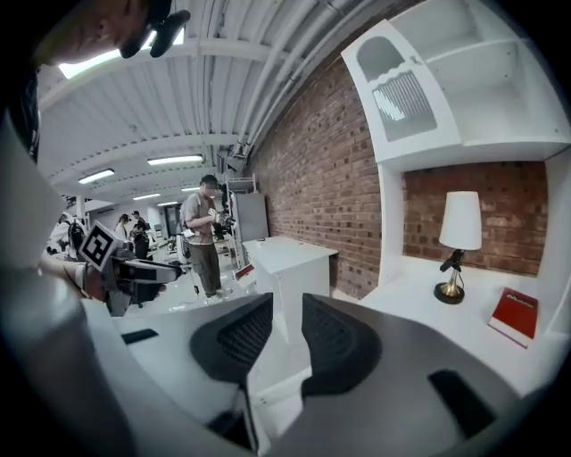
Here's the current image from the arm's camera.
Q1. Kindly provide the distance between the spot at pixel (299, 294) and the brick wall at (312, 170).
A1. 1.09 m.

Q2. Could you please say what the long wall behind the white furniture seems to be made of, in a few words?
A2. Reddish-brown brick

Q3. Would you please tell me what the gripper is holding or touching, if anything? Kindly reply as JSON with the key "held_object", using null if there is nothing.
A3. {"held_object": null}

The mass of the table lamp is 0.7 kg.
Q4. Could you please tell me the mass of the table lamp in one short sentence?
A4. The table lamp has a mass of 0.7 kg.

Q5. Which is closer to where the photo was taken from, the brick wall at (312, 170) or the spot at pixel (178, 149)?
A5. The brick wall at (312, 170).

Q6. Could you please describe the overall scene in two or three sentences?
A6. This is a wide-angle view of a bright indoor workspace with a white ceiling, exposed pipes and a brick wall. On the right, a white desk unit with shelving holds a lamp with a white shade and a red book. A person stands near a white cabinet further back, with other people in the background on the left.

